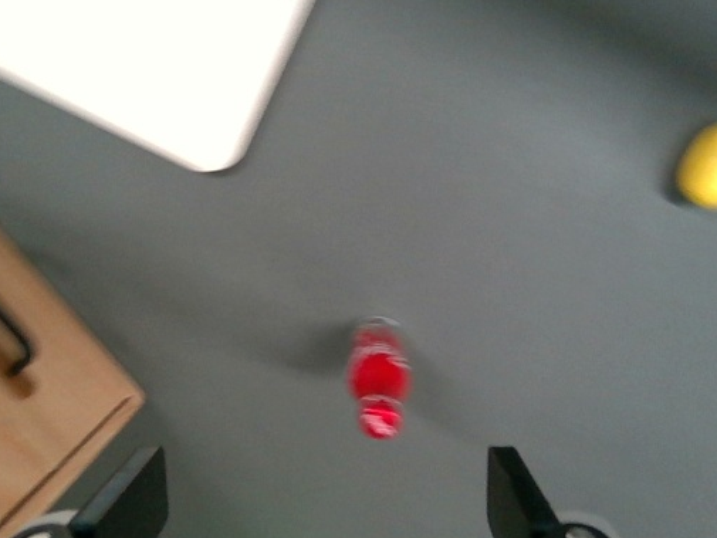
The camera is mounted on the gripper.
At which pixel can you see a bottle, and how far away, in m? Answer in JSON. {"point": [376, 376], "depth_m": 0.461}
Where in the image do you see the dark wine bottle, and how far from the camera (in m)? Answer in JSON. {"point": null, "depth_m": null}
